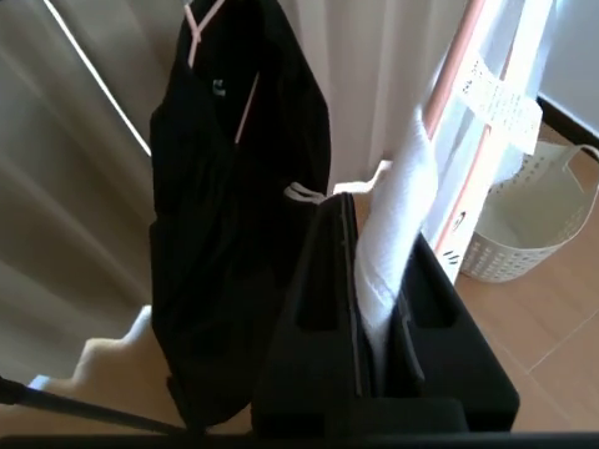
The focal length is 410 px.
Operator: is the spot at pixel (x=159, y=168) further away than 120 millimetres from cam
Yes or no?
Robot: Yes
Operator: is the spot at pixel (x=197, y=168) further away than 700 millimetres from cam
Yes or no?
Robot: No
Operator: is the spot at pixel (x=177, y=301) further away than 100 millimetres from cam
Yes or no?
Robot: Yes
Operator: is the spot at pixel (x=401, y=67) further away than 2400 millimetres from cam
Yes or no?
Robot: No
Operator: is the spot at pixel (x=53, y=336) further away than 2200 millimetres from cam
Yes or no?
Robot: No
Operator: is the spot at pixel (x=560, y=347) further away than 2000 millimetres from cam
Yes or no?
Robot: No
